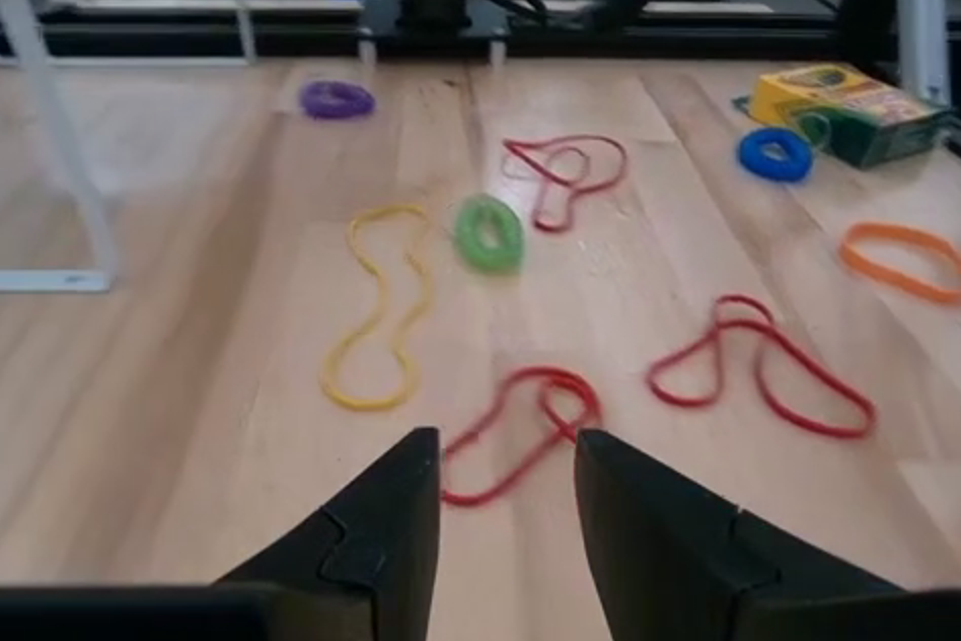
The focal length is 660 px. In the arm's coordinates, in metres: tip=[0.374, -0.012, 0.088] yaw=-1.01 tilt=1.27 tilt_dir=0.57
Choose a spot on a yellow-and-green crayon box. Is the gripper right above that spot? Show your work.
Yellow-and-green crayon box: at (866, 122)
Going straight down, the gripper lands: below the picture
Error right in the picture ≈ 0.239 m
Error up in the picture ≈ 0.324 m
Picture right, in the arm's axes = (cos(yaw), sin(yaw)) = (cos(-1.01), sin(-1.01)) = (0.532, -0.847)
Picture up, in the arm's axes = (-sin(yaw), cos(yaw)) = (0.847, 0.532)
Move = error right × picture right + error up × picture up = 0.239 × (0.532, -0.847) + 0.324 × (0.847, 0.532) = (0.402, -0.030) m
Target = tip + move = (0.374, -0.012) + (0.402, -0.030) = (0.776, -0.042) m
Length of the move = √(0.402² + (-0.030)²) = 0.403 m
Lined up (within 0.02 m)? 0.403 ≥ 0.02, so no
